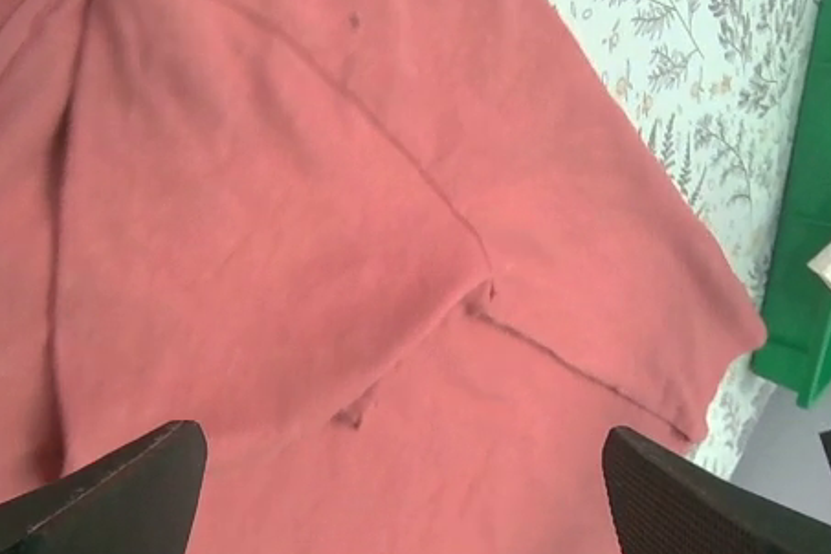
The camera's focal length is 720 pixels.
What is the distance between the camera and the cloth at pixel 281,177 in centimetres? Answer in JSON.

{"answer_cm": 25.2}

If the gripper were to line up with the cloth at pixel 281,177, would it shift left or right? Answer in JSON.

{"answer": "left"}

